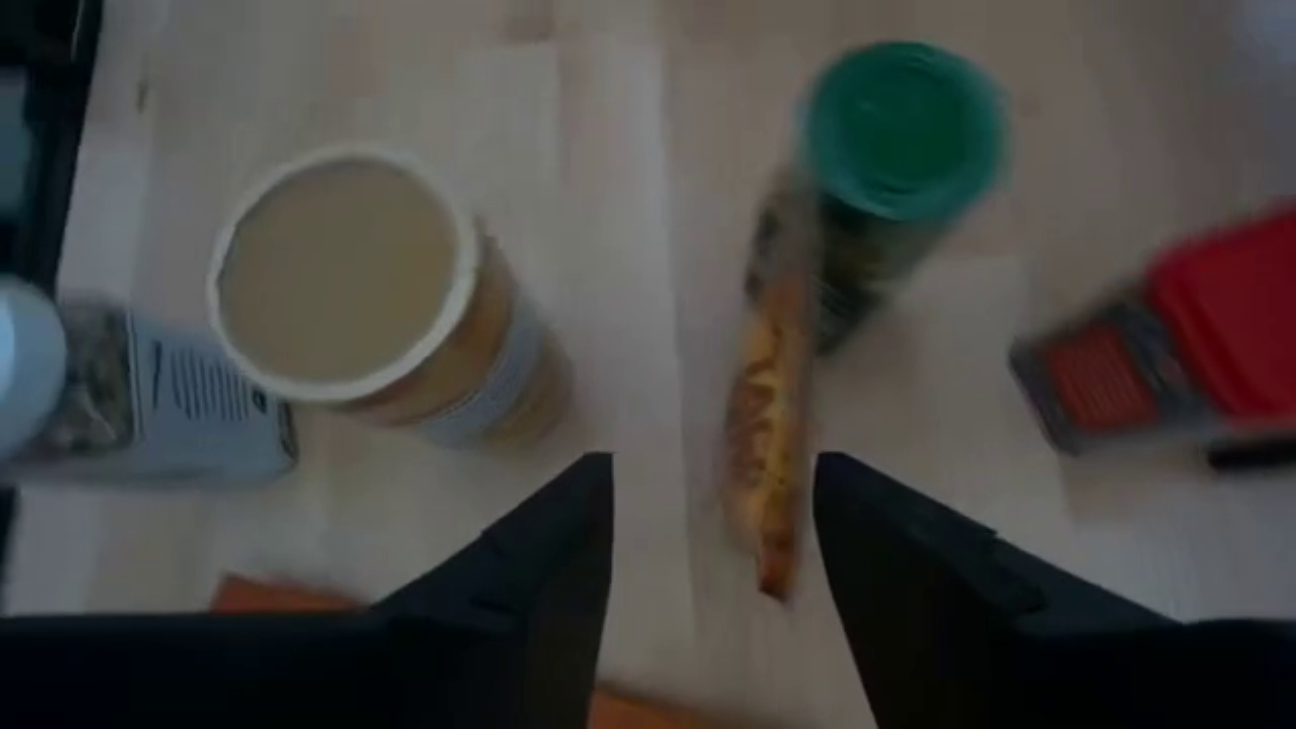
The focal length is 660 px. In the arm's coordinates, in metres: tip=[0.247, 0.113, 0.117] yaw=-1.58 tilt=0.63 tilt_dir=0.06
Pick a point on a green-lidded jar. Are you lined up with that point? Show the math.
Green-lidded jar: pixel (902, 122)
Where the gripper would land if lowered straight down: (703, 514)
Offset right in the image: about 0.042 m
Offset up in the image: about 0.076 m
Image right, in the arm's axes = (cos(yaw), sin(yaw)) = (cos(-1.58), sin(-1.58)) = (-0.009, -1.000)
Image up, in the arm's axes = (-sin(yaw), cos(yaw)) = (1.000, -0.009)
Move = offset right * image right + offset up * image up = 0.042 * (-0.009, -1.000) + 0.076 * (1.000, -0.009) = (0.076, -0.043) m
New position = tip + move = (0.247, 0.113) + (0.076, -0.043) = (0.323, 0.070) m
Distance to move = sqrt(0.076^2 + (-0.043)^2) = 0.087 m
Lined up (within 0.02 m)? 0.087 >= 0.02, so no
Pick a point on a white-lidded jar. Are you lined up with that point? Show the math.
White-lidded jar: pixel (375, 316)
Where the gripper would land if lowered straight down: (703, 514)
Offset right in the image: about -0.067 m
Offset up in the image: about 0.033 m
Image right, in the arm's axes = (cos(yaw), sin(yaw)) = (cos(-1.58), sin(-1.58)) = (-0.009, -1.000)
Image up, in the arm's axes = (-sin(yaw), cos(yaw)) = (1.000, -0.009)
Move = offset right * image right + offset up * image up = -0.067 * (-0.009, -1.000) + 0.033 * (1.000, -0.009) = (0.034, 0.067) m
New position = tip + move = (0.247, 0.113) + (0.034, 0.067) = (0.281, 0.180) m
Distance to move = sqrt(0.034^2 + 0.067^2) = 0.075 m
Lined up (within 0.02 m)? 0.075 >= 0.02, so no
